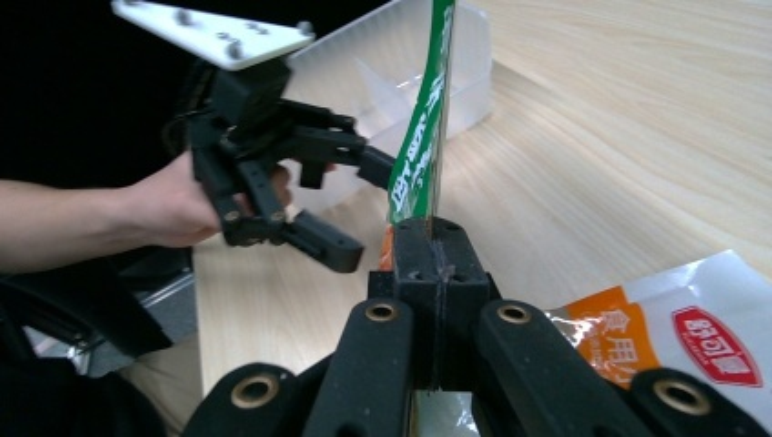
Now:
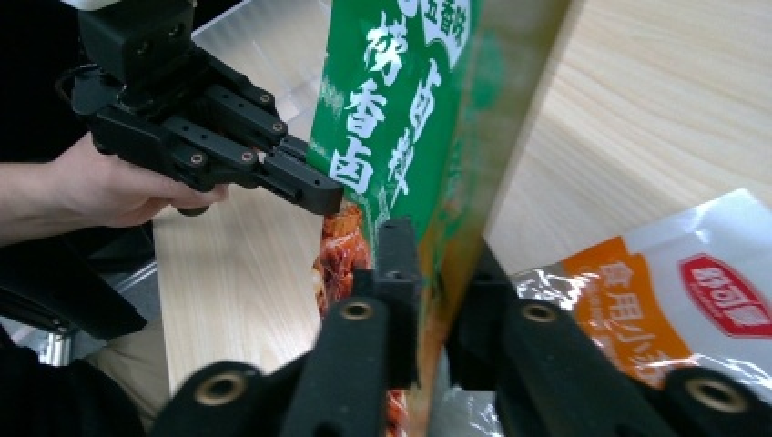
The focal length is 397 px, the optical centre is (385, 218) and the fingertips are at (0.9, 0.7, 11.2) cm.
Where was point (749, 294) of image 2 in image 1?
[733, 345]
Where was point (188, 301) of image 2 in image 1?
[223, 322]
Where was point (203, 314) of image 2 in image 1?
[236, 335]
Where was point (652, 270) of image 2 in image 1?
[648, 318]
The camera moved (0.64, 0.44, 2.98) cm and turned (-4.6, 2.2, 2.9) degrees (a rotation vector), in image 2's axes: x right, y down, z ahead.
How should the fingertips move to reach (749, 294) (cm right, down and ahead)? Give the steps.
Match in image 1: (733, 345)
Lens distortion: small
Without the rotation = (733, 345) rotated by (4.6, -2.2, -2.9) degrees = (705, 291)
Parallax in x = 705 − 749 = -44 px
Pixels from centre = 705 − 385 = 320 px
Depth = (focal length × move right − pixels from centre × move ahead) / parallax = (397 × 0.64 − 320 × 2.98) / (-44) = (254.08 − 953.6) / (-44) = -699.52 / (-44) = 15.9 cm
Right of the camera = (x − centre x) × depth / focal length = (749 − 385) × 15.9 / 397 = 14.6 cm
Down from the camera = (y − centre y) × depth / focal length = (294 − 218) × 15.9 / 397 = 3.0 cm
Offset = (right, down, depth) − fingertips = (14.6, 3.0, 15.9) − (0.9, 0.7, 11.2) = (13.7, 2.3, 4.7) cm
Between the fingers? no
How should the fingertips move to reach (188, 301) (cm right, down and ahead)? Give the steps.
Match in image 1: (223, 322)
Lens distortion: small
Without the rotation = (223, 322) rotated by (4.6, -2.2, -2.9) degrees = (213, 298)
Parallax in x = 213 − 188 = 25 px
Pixels from centre = 213 − 385 = -172 px
Depth = (focal length × move right − pixels from centre × move ahead) / parallax = (397 × 0.64 − (-172) × 2.98) / 25 = (254.08 − (-512.56)) / 25 = 766.64 / 25 = 30.7 cm
Right of the camera = (x − centre x) × depth / focal length = (188 − 385) × 30.7 / 397 = -15.2 cm
Down from the camera = (y − centre y) × depth / focal length = (301 − 218) × 30.7 / 397 = 6.4 cm
Offset = (right, down, depth) − fingertips = (-15.2, 6.4, 30.7) − (0.9, 0.7, 11.2) = (-16.1, 5.7, 19.5) cm
Between the fingers? no
